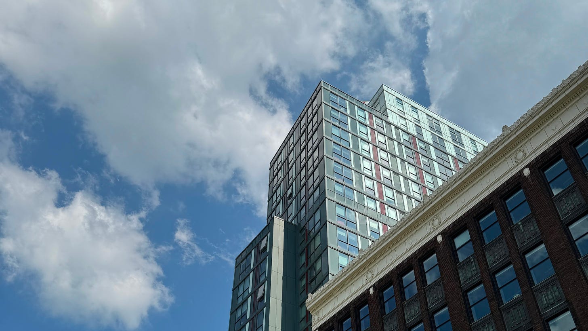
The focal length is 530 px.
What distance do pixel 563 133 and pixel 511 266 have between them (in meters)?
7.83

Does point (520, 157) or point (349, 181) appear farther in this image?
point (349, 181)

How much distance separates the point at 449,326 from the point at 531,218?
7.68 metres

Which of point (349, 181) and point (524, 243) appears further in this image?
point (349, 181)

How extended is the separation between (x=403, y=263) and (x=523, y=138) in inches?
450

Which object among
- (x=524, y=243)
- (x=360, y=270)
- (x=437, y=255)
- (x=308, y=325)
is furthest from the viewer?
(x=308, y=325)

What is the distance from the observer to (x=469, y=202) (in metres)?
33.2

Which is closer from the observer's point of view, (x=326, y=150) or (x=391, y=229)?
(x=391, y=229)

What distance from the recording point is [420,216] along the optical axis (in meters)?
36.4

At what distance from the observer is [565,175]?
2812 centimetres

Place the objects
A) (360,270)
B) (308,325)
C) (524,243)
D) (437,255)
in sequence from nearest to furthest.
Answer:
1. (524,243)
2. (437,255)
3. (360,270)
4. (308,325)

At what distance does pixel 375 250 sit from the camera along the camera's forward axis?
128 ft

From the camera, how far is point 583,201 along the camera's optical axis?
2627cm

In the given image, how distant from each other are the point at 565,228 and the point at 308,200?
156ft

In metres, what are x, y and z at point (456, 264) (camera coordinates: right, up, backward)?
(9.74, -5.95, -32.03)

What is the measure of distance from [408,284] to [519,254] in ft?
29.9

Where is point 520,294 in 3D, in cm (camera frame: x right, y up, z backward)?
(1148, -651, -2712)

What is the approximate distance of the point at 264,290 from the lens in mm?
64062

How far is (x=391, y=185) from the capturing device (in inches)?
3009

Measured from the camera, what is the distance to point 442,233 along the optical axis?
34188 mm

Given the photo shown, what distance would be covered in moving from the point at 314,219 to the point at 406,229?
1255 inches

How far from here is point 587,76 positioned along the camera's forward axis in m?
28.4

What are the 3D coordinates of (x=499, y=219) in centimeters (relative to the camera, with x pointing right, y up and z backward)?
(1171, -306, -3042)
